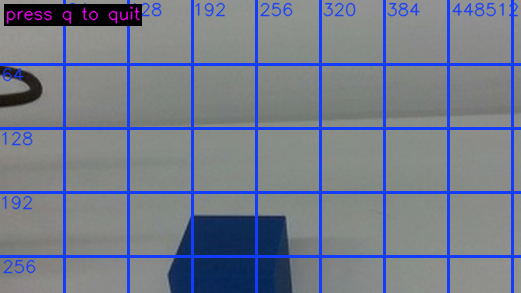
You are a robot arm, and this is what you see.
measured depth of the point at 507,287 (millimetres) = 392
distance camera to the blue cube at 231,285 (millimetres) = 339
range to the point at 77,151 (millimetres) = 565
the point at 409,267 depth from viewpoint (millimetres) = 412
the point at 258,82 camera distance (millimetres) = 651
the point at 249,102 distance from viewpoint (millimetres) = 662
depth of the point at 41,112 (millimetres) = 676
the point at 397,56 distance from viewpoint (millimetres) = 631
